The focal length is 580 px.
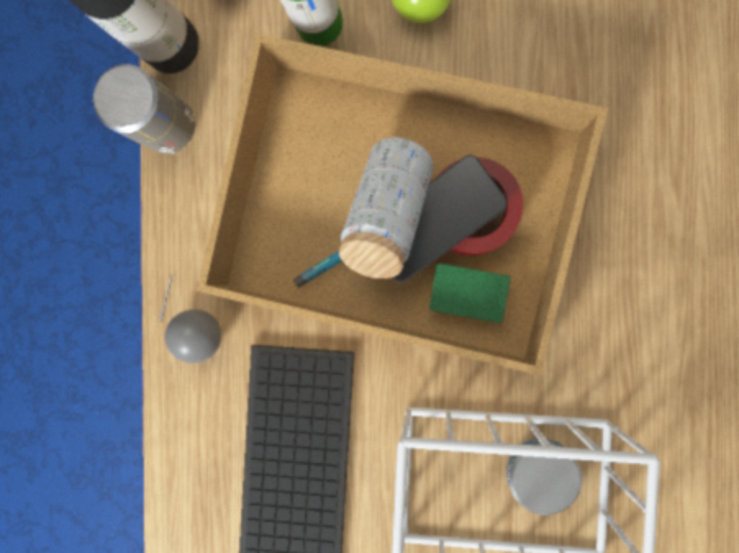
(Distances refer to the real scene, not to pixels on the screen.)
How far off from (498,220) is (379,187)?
17.5 cm

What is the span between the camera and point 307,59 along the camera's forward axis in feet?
2.28

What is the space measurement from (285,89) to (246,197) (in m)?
0.14

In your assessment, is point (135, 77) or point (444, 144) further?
point (444, 144)

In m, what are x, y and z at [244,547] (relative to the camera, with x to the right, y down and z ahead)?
(-0.156, 0.341, 0.725)

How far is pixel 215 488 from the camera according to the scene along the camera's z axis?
745mm

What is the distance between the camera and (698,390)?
685 mm

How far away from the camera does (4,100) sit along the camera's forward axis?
5.730ft

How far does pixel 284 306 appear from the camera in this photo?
26.17 inches

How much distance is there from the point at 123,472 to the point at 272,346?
47.75 inches

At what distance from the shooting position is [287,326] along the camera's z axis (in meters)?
0.74

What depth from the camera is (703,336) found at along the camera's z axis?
686 millimetres

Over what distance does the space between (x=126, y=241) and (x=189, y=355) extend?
113.2 cm

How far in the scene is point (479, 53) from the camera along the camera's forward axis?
72.3 centimetres

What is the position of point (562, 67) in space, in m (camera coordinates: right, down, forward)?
(0.235, -0.253, 0.712)
